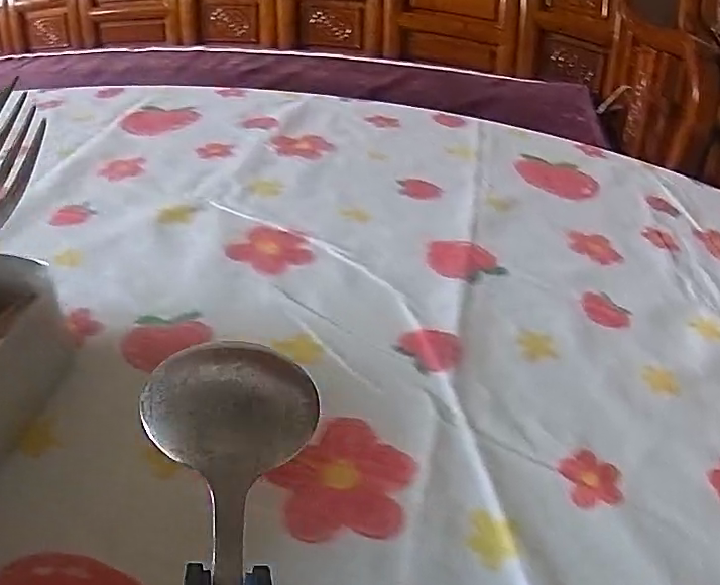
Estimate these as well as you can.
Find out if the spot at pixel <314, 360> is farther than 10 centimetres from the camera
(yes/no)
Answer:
yes
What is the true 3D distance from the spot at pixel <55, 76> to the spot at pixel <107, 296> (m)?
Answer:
about 0.991 metres
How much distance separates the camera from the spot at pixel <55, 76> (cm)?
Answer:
about 111.1 centimetres
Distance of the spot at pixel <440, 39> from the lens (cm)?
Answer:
about 117.5 centimetres
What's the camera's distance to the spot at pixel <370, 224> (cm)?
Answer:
about 43.5 centimetres
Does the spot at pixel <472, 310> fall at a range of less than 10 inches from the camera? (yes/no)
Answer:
no
